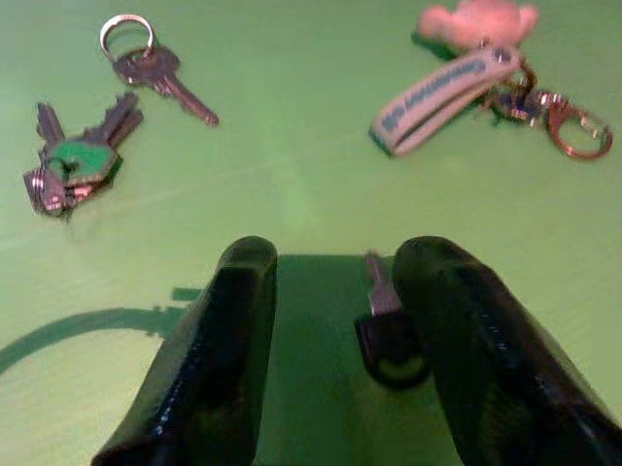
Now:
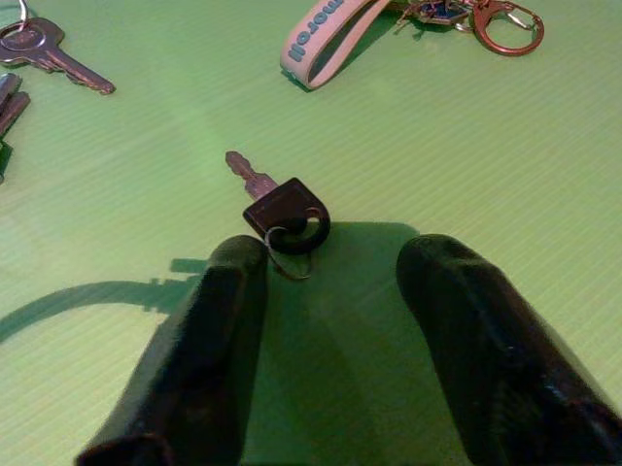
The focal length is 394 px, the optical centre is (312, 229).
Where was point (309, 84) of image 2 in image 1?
[394, 153]
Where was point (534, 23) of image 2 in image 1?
[603, 133]
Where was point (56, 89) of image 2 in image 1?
[167, 112]
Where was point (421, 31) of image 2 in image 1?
[498, 120]
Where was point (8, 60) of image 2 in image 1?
[130, 79]
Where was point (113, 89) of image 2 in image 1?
[217, 121]
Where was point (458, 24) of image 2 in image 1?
[533, 120]
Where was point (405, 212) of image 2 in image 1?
hidden
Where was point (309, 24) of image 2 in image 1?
[406, 101]
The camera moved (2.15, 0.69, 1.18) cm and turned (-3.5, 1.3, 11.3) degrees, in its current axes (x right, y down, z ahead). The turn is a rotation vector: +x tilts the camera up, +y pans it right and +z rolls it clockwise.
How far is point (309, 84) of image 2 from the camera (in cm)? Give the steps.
Match in image 1: (394, 153)
Lens distortion: small
Without the rotation = (394, 153) rotated by (3.5, -1.3, -11.3) degrees = (367, 114)
Disparity in x = 367 - 309 = 58 px
Pixels from centre = 367 - 312 = 55 px
Depth = (focal length * move right - pixels from centre * move ahead) / disparity = (394 * 2.15 - 55 * 1.18) / 58 = (847.1 - 64.9) / 58 = 782.2 / 58 = 13.5 cm
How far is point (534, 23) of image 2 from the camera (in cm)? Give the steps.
Match in image 1: (603, 133)
Lens distortion: small
Without the rotation = (603, 133) rotated by (3.5, -1.3, -11.3) degrees = (569, 54)
Disparity in x = 569 - 534 = 35 px
Pixels from centre = 569 - 312 = 257 px
Depth = (focal length * move right - pixels from centre * move ahead) / disparity = (394 * 2.15 - 257 * 1.18) / 35 = (847.1 - 303.26) / 35 = 543.84 / 35 = 15.5 cm
